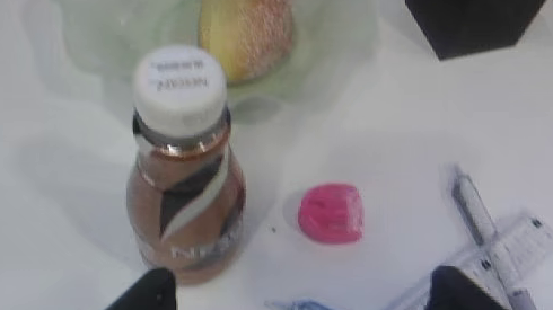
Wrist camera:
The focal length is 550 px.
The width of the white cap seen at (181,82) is 3 cm.
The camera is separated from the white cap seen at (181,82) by 19 cm.
